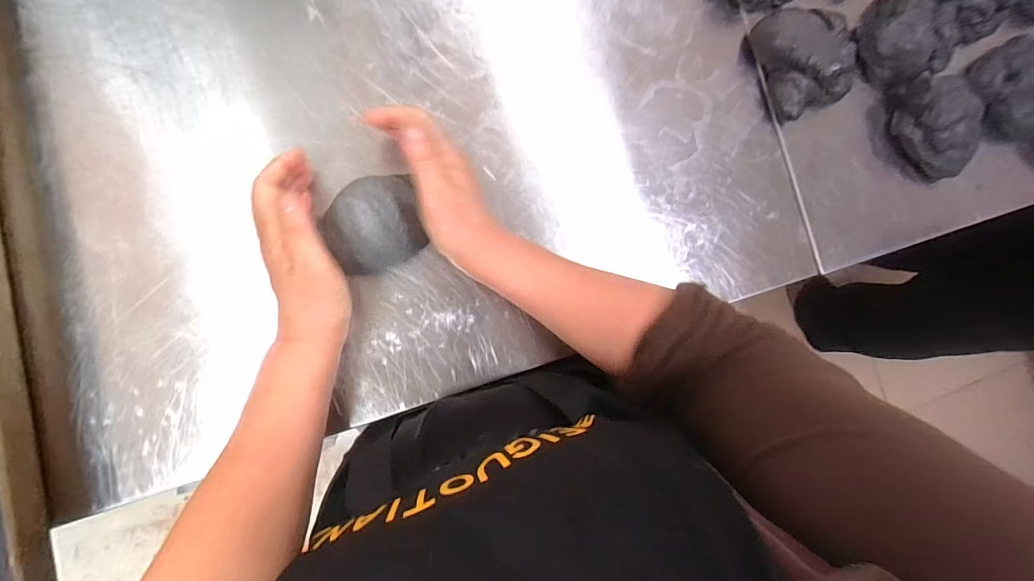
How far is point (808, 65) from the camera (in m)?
0.431
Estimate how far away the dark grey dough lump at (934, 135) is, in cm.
46.5
